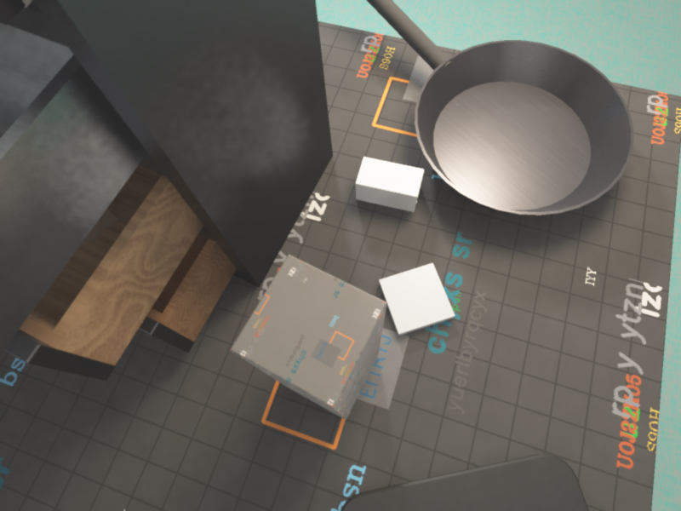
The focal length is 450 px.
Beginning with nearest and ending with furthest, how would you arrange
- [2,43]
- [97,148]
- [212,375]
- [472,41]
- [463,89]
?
[97,148], [2,43], [212,375], [463,89], [472,41]

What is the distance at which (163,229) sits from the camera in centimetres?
33.9

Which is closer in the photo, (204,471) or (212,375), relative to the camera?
(204,471)

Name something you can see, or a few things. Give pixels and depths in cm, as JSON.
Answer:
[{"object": "pan", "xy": [517, 123], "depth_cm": 55.8}, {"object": "box", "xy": [314, 335], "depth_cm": 27.5}, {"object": "tile", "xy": [415, 299], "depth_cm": 47.5}, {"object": "block", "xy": [388, 184], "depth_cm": 49.8}]

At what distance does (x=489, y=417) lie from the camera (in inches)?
17.24

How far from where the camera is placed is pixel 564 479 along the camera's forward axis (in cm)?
40.7

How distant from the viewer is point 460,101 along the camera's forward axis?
0.575 m

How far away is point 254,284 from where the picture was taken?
0.494 metres

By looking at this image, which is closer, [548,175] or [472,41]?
[548,175]

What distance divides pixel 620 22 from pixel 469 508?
1.693 m

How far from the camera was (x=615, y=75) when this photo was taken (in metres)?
1.423

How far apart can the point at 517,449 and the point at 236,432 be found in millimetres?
270

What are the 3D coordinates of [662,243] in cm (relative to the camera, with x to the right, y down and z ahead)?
(35.3, -1.4, 49.5)

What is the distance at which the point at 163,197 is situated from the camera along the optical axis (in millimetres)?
322

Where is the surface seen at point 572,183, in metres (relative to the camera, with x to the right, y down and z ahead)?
(0.268, -0.083, 0.523)

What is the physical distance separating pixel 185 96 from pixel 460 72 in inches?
16.19

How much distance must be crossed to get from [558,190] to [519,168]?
1.99 inches

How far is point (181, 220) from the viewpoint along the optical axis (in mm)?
356
